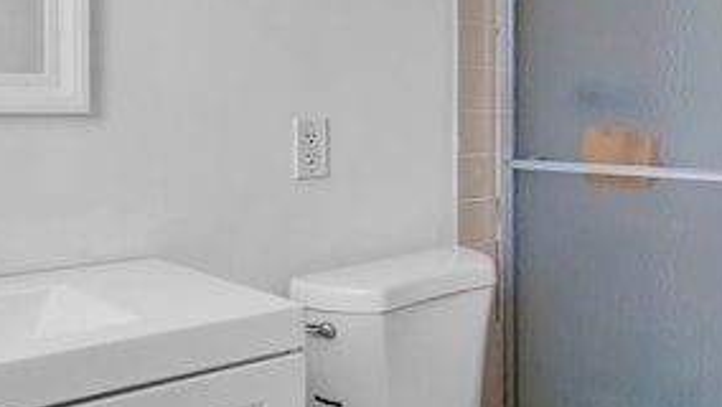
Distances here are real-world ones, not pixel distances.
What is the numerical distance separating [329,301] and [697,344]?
775 millimetres

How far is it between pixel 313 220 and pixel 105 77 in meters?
0.51

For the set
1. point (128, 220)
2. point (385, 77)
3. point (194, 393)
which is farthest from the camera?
point (385, 77)

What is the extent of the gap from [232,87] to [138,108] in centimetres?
19

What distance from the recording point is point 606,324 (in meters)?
1.85

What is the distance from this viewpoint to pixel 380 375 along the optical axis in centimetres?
153

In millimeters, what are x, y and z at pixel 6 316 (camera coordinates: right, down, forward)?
(-492, 152, 1226)

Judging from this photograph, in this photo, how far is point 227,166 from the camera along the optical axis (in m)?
1.56

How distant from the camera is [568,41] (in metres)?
1.86

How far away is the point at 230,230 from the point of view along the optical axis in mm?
1582

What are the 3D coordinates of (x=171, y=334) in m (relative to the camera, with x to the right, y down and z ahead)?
(-0.21, 0.15, 0.98)

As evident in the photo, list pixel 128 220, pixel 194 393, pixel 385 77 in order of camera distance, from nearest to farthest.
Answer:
pixel 194 393, pixel 128 220, pixel 385 77

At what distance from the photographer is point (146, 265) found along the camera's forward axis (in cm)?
142

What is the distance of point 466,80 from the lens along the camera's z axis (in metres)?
1.96

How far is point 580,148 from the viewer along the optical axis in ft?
6.09

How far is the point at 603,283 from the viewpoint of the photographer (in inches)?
72.5

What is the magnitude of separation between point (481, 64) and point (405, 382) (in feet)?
2.72

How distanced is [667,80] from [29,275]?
1249mm

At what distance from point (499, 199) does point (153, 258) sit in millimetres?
910

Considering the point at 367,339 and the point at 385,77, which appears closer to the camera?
the point at 367,339

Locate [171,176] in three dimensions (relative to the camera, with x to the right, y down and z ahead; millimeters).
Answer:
(-334, -53, 1497)

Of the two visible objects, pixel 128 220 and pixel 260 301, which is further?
pixel 128 220

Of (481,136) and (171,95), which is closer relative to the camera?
(171,95)
